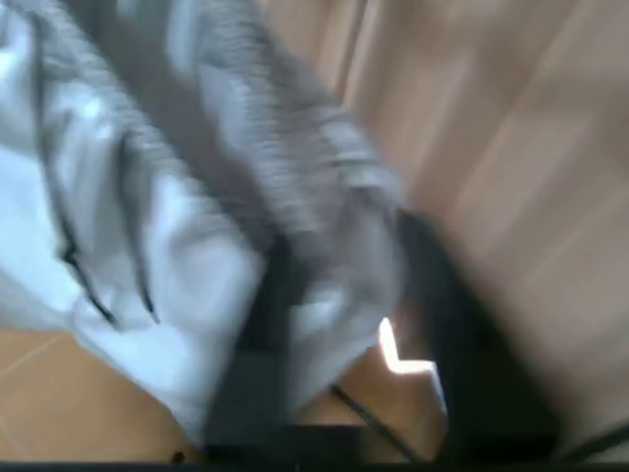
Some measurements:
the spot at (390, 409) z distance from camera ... 108.5 cm.
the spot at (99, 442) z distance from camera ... 94.8 cm.
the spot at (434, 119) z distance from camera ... 72.4 cm.
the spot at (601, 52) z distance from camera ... 53.4 cm.
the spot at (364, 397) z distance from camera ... 110.3 cm.
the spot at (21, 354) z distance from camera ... 101.8 cm.
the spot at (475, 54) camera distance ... 62.2 cm.
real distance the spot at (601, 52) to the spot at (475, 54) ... 15.9 cm.
